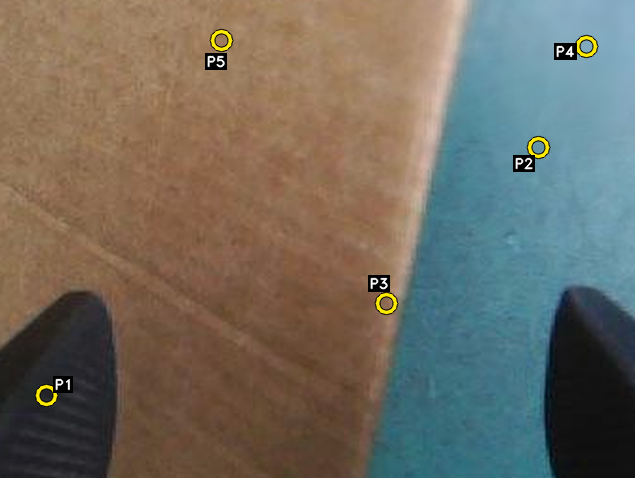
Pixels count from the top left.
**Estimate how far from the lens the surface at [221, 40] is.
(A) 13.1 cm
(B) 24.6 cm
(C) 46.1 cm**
(A)

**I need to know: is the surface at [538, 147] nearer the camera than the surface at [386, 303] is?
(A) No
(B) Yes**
(A)

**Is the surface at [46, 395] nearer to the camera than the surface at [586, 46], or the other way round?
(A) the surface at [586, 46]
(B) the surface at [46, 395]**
(B)

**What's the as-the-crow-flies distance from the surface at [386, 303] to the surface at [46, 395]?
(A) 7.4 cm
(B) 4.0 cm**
(B)

